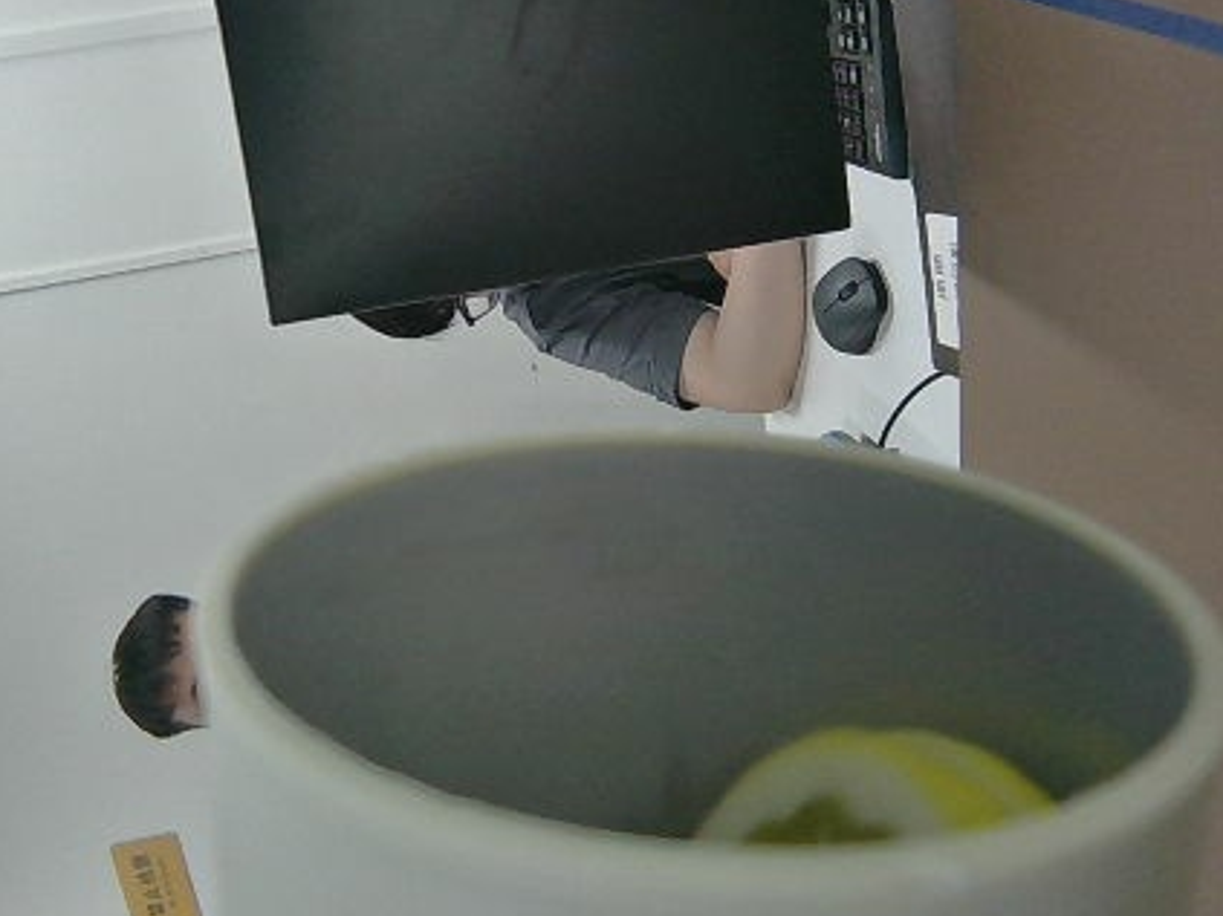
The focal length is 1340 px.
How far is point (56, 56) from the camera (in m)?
2.397
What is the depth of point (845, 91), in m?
1.021
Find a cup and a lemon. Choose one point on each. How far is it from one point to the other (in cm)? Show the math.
Cup: pixel (498, 663), depth ~ 15.1 cm
Lemon: pixel (839, 784), depth ~ 14.2 cm
Offset in the image plane ~ 3.8 cm
Depth offset = 15.1 - 14.2 = 0.9 cm
Total distance = sqrt(offset in the image plane**2 + depth offset**2) = sqrt(3.8**2 + 0.9**2) = 3.9 cm
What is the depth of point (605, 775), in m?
0.154
